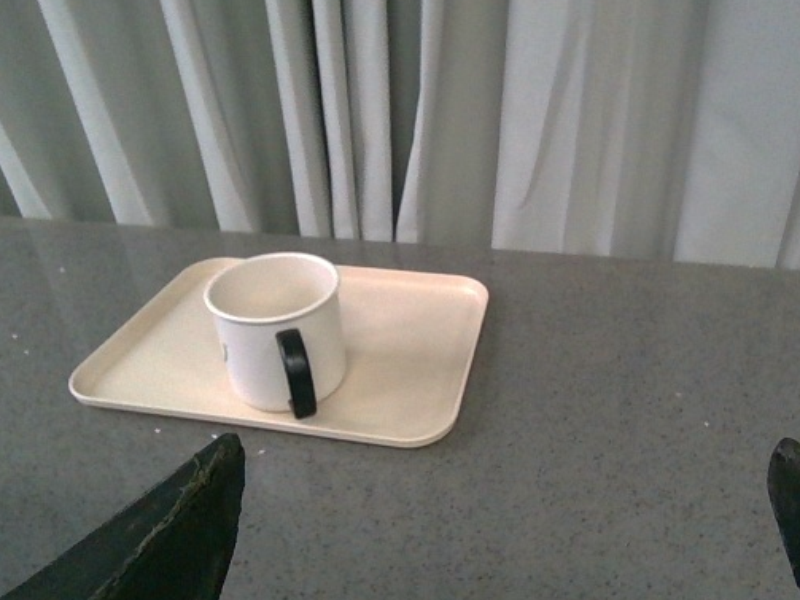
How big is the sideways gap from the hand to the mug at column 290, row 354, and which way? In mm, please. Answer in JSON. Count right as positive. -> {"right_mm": -115}
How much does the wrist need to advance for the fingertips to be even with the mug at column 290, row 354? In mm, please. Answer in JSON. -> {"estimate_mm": 263}
